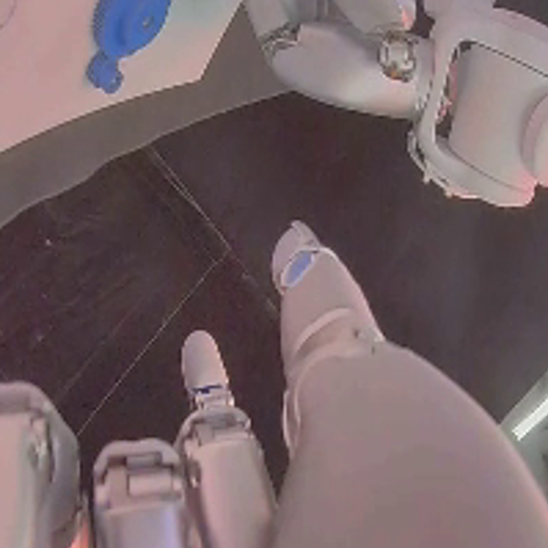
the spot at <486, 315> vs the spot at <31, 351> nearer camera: spot at <31, 351>
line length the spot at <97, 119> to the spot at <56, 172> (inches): 1.9
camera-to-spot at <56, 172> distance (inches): 11.3
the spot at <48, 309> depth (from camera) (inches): 27.6
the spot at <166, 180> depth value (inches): 38.2
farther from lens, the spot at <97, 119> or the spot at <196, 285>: spot at <196, 285>
